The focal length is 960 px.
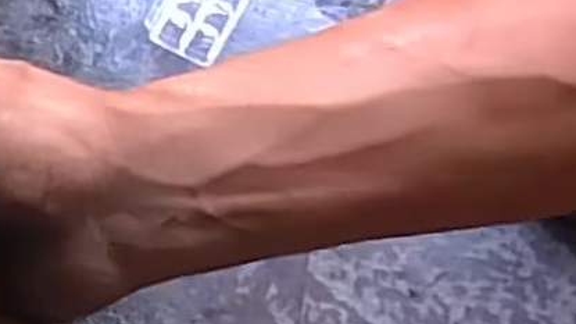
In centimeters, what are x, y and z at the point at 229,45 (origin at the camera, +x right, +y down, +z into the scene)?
(-4.4, -8.9, 72.7)

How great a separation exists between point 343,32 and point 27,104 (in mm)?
106

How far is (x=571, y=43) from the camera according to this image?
306 mm

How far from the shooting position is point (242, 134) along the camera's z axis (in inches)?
11.35

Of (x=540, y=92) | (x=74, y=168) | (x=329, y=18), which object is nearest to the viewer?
(x=74, y=168)

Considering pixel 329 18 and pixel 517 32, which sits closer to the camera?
pixel 517 32

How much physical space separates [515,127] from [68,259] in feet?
0.466

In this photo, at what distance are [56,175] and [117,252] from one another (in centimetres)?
3.2

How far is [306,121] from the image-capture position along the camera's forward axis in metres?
0.292

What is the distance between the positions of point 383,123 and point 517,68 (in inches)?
1.72

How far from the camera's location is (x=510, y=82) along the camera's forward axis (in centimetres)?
30.3

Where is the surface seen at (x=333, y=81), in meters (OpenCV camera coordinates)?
(0.014, -0.025, 0.298)

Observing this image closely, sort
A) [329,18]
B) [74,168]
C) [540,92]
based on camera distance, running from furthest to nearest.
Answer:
[329,18] → [540,92] → [74,168]

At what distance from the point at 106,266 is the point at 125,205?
2.1 cm

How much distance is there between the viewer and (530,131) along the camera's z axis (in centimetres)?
30.8

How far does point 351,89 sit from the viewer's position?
0.973ft

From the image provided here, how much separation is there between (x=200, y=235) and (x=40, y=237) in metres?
0.048

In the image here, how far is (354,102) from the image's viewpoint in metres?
0.296

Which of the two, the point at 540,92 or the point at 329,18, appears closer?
the point at 540,92

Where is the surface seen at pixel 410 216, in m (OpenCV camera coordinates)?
(0.038, 0.017, 0.316)

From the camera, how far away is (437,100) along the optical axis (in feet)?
0.983

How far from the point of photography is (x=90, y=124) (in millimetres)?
278
